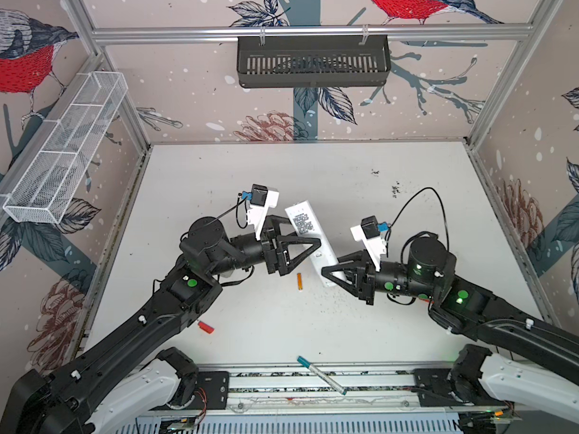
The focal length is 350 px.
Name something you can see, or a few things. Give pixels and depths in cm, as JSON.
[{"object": "teal capped pen", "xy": [299, 359], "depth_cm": 78.7}]
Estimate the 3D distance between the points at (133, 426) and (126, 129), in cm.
87.1
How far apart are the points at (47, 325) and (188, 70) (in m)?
0.774
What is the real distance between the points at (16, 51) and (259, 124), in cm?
70.0
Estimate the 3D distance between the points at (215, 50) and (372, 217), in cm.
71.1
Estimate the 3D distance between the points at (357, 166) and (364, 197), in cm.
13.3
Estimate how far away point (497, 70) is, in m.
1.070
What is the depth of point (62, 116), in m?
0.810
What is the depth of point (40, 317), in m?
0.781
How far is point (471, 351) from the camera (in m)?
0.675
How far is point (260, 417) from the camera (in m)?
0.720
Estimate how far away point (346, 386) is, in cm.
76.3
